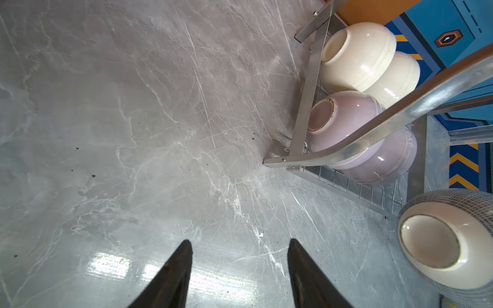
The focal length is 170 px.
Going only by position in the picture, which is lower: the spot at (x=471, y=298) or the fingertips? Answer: the spot at (x=471, y=298)
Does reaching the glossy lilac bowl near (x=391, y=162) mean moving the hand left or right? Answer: right
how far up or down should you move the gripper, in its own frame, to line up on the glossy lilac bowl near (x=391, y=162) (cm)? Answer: down 3.4
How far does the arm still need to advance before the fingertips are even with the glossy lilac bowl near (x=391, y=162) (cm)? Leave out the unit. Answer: 14.7
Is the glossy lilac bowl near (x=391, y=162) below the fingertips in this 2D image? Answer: no
